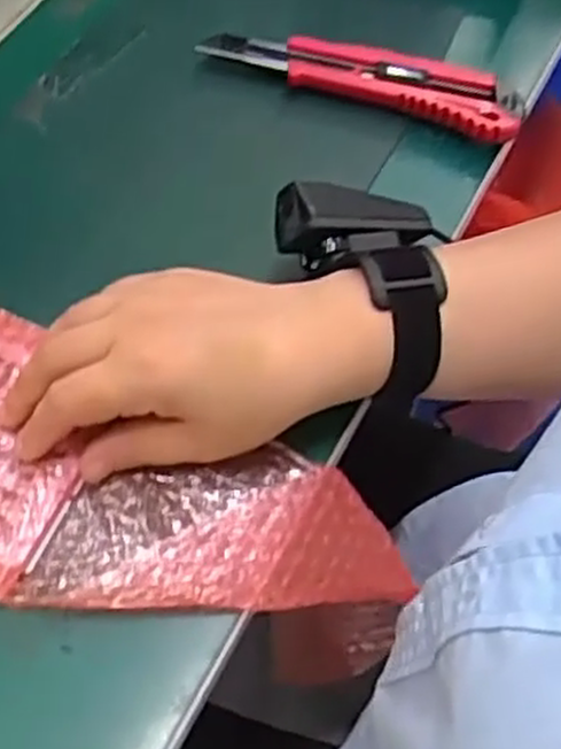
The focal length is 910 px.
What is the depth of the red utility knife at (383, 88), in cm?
50.7
